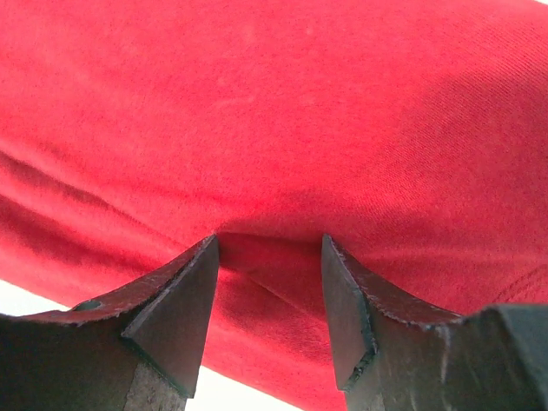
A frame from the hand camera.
camera to the spot at <494, 281> distance pls About 14.3 cm from the camera.
Is distance camera to the spot at <204, 65> smaller than 7 cm? (yes/no) No.
How far away from the viewer does the spot at <246, 216> sit? Somewhere near 15.4 cm.
Checking: how far is the spot at <105, 105> from my camera right now? The spot at <105, 105> sits about 16.1 cm away.
Could you estimate how far the spot at <144, 173> is from the camera? I'd estimate 16.0 cm.
Quick one: depth of the spot at <151, 192>? Estimated at 16.1 cm.
Tell me how far into the scene the spot at <333, 157> sits, measured from the camera. I'd estimate 14.2 cm.
